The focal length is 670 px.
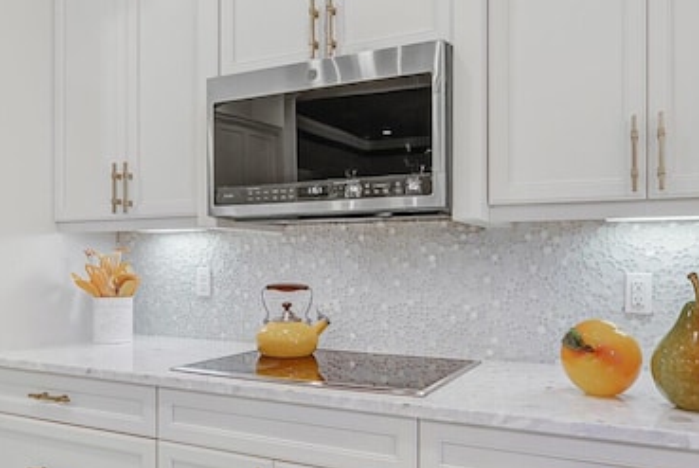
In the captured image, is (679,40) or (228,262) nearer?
(679,40)

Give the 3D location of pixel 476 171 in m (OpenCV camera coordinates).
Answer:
(0.33, -0.16, 1.74)

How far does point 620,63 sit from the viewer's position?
161cm

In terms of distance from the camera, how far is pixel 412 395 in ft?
5.13

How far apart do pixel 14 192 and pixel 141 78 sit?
2.02 ft

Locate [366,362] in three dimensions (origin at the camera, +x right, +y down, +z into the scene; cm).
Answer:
(5, 39, 204)

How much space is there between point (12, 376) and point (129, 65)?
1.13 meters

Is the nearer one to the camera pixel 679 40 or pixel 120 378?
pixel 679 40

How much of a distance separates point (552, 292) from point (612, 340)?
1.61 feet

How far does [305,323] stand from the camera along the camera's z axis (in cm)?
223

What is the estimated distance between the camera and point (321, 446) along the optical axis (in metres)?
1.64

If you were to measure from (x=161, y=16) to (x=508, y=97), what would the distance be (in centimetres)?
129

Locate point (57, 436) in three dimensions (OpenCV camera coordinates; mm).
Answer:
(-894, 621, 2068)

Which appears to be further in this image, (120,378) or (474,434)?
(120,378)

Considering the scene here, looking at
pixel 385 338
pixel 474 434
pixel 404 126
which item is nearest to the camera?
pixel 474 434

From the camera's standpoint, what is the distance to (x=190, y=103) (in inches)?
89.8

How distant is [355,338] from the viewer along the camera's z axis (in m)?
2.32

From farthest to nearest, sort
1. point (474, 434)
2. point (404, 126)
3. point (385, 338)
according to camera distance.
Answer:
point (385, 338) → point (404, 126) → point (474, 434)

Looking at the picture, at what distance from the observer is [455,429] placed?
148 centimetres

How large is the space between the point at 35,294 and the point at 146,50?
0.99 metres

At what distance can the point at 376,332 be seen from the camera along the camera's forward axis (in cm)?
229

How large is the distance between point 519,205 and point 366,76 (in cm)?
54

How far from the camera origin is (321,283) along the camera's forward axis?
7.85ft
